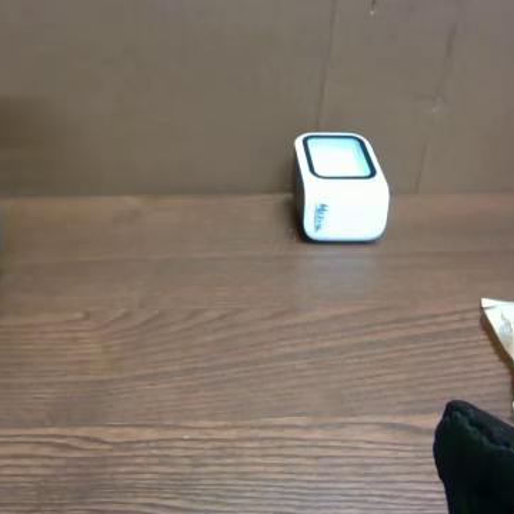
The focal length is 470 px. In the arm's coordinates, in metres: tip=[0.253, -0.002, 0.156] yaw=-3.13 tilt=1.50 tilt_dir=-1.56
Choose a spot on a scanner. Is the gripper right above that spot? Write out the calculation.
Scanner: pixel (341, 186)
Spot straight below the gripper: below the picture
Offset right in the picture ≈ 0.142 m
Offset up in the picture ≈ 0.390 m
Picture right, in the arm's axes = (cos(yaw), sin(yaw)) = (cos(-3.13), sin(-3.13)) = (-1.000, -0.012)
Picture up, in the arm's axes = (-sin(yaw), cos(yaw)) = (0.012, -1.000)
Move = offset right × picture right + offset up × picture up = 0.142 × (-1.000, -0.012) + 0.390 × (0.012, -1.000) = (-0.137, -0.392) m
Goal = tip + move = (0.253, -0.002) + (-0.137, -0.392) = (0.116, -0.394) m
Distance to move = √((-0.137)² + (-0.392)²) = 0.415 m
Lined up (within 0.02 m)? 0.415 ≥ 0.02, so no
